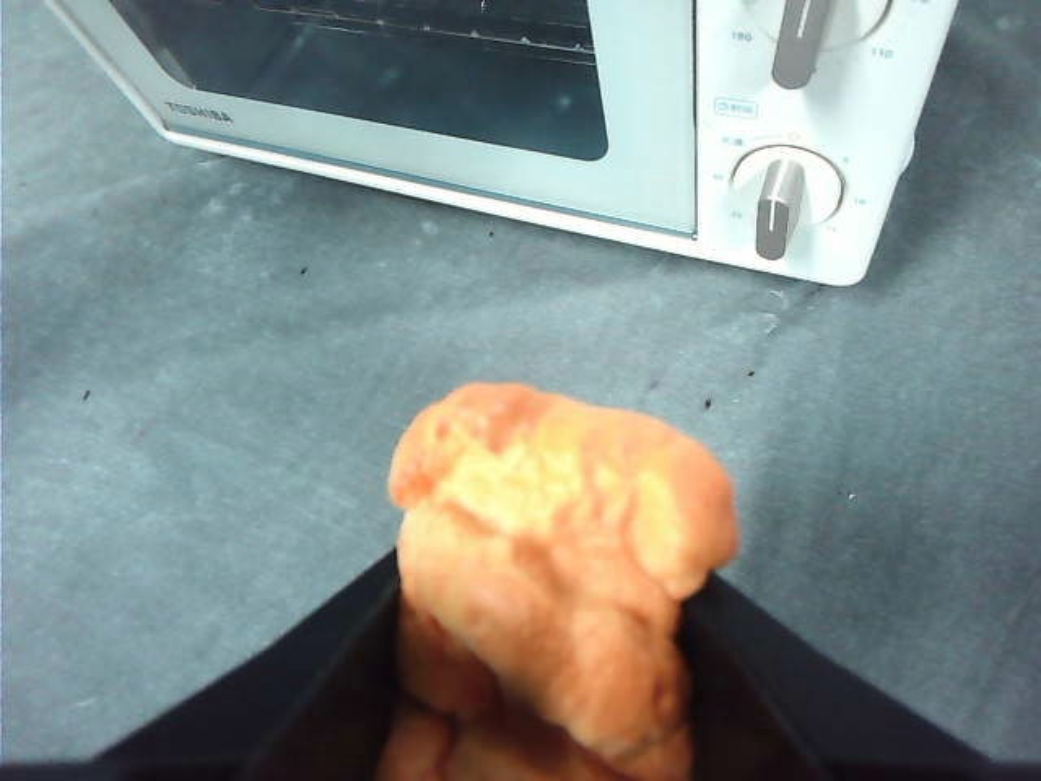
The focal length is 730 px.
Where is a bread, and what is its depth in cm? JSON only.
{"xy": [565, 519], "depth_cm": 9.8}
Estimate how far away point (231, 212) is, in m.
0.408
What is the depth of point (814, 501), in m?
0.279
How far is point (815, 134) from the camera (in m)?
0.224
